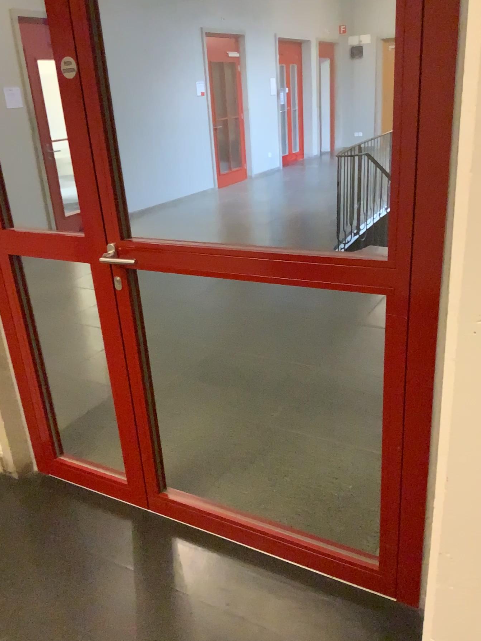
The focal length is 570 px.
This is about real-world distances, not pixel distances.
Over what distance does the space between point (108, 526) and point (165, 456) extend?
19.6 inches

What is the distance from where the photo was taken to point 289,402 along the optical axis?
300 centimetres

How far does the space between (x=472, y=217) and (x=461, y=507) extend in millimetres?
439

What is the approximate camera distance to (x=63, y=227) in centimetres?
263

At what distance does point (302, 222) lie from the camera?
13.8ft

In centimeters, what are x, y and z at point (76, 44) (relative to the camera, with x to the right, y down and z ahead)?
(-47, -80, 166)

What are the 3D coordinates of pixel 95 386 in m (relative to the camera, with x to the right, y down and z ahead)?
(-0.78, 0.36, 3.08)

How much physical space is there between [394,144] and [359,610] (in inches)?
53.5

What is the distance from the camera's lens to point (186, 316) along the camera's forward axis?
4215 mm

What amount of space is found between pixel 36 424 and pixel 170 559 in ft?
2.75

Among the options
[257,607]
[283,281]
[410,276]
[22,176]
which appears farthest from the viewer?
[22,176]

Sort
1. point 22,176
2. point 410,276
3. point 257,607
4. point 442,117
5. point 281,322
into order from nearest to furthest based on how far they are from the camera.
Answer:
point 442,117 → point 410,276 → point 257,607 → point 22,176 → point 281,322

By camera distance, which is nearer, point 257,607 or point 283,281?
point 283,281

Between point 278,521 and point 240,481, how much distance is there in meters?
0.32

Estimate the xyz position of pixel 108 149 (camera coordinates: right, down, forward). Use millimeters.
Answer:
(-414, -538, 1806)

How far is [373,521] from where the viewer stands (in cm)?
213

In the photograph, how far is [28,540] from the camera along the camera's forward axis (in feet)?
7.04

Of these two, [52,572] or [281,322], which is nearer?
[52,572]

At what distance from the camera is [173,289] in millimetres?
4812

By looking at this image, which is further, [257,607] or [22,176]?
[22,176]

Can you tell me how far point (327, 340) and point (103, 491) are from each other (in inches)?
72.1

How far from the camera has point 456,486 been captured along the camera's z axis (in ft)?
2.79

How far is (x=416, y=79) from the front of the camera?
1242 millimetres
